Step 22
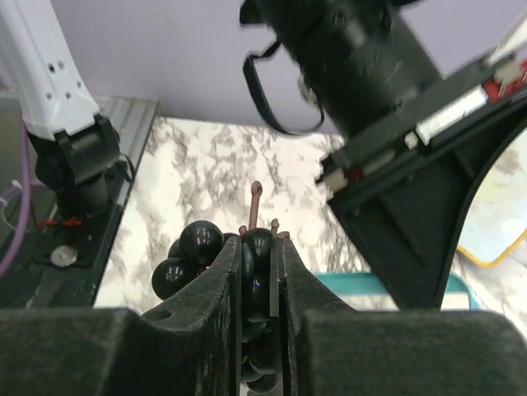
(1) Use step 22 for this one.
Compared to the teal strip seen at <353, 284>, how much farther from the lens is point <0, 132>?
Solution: ~394 millimeters.
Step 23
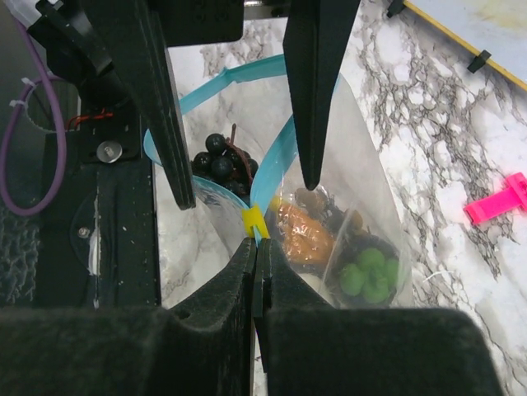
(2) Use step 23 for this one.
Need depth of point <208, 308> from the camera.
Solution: ~76 millimeters.
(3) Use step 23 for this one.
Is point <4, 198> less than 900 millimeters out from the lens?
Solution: Yes.
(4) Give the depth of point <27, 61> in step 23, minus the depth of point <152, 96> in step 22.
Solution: -219 millimeters.
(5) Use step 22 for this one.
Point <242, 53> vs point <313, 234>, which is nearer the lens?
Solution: Point <313, 234>.
